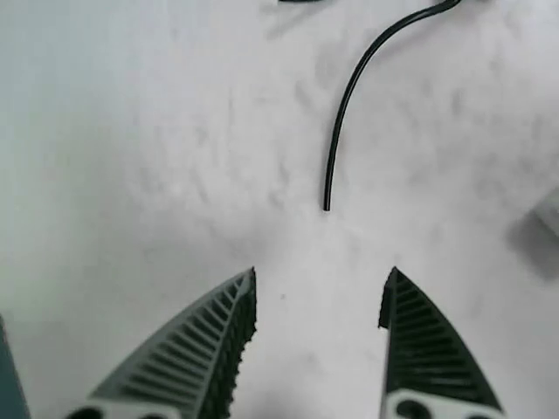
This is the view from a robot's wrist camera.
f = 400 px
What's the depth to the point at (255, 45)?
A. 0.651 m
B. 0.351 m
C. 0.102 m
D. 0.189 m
D. 0.189 m
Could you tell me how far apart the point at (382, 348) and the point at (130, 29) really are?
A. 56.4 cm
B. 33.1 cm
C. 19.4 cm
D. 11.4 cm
C. 19.4 cm
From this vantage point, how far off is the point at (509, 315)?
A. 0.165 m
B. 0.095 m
A. 0.165 m
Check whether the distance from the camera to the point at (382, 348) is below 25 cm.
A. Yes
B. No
A. Yes
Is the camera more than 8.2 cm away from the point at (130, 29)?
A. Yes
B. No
A. Yes
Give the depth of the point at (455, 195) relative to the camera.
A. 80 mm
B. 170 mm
B. 170 mm
